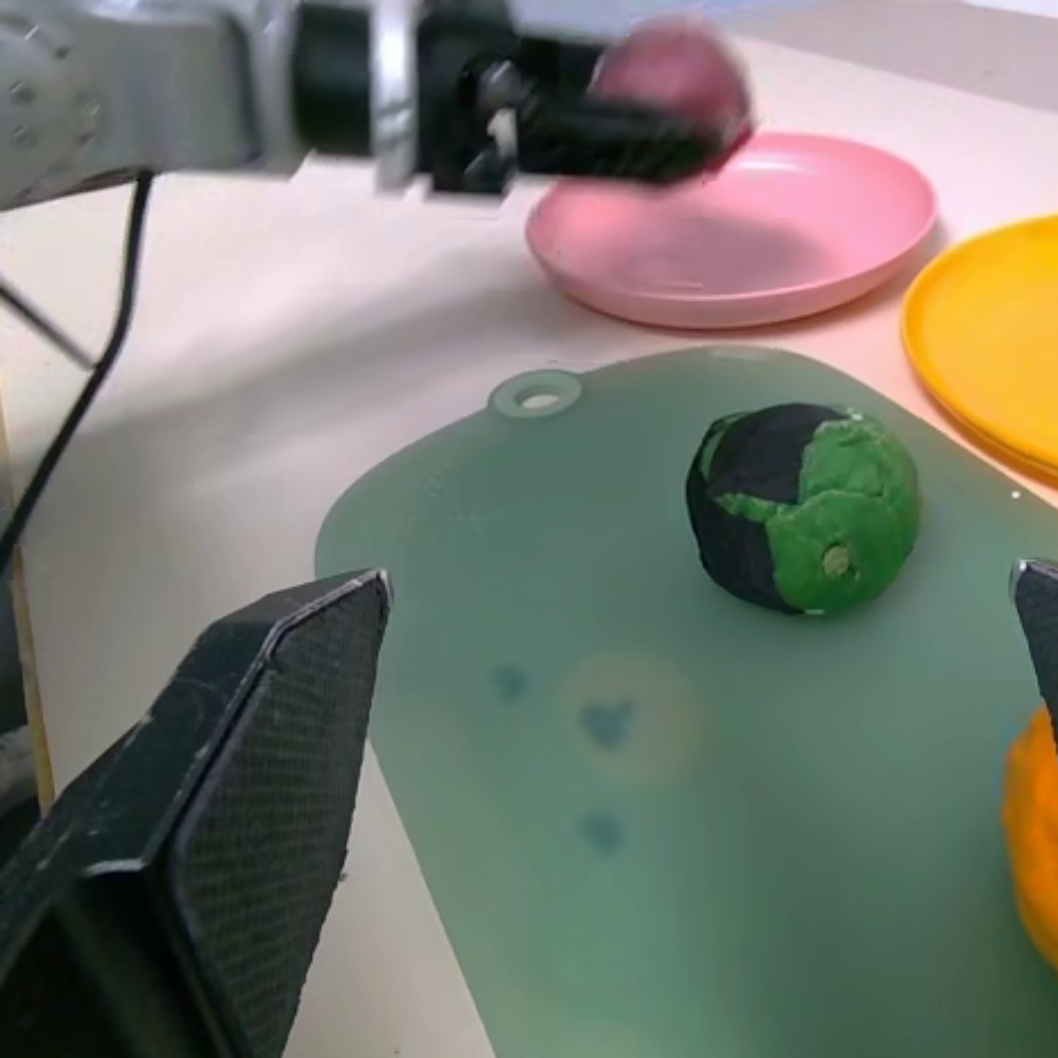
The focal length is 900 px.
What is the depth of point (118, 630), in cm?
28.7
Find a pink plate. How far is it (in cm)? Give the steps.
Pixel: (807, 220)
Edge pixels: (554, 282), (930, 188)
Size in the image = sqrt((930 - 554)^2 + (282 - 188)^2) = 388 px
Physical size: about 18.1 cm
Distance = focal length * physical size / size in the image = 900 * 18.1 / 388 = 42.0 cm
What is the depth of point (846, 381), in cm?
34.2
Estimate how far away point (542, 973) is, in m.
0.188
